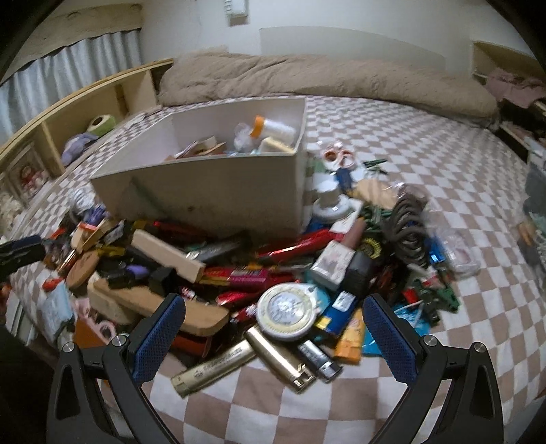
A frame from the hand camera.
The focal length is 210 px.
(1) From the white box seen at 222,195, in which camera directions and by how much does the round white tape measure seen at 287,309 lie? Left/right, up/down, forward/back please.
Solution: Right: 63 millimeters, then down: 103 millimeters, then back: 35 millimeters
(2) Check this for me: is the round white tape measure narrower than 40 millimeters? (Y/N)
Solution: N
